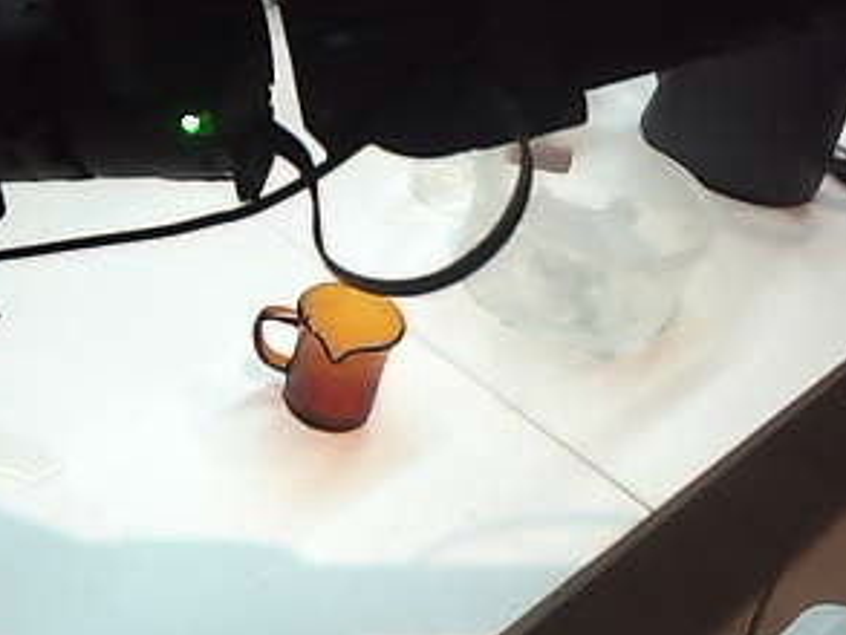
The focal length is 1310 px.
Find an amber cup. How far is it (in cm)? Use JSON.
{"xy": [353, 327], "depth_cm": 68.7}
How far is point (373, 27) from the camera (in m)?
0.348
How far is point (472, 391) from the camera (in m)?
0.761
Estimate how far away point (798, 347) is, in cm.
86.8
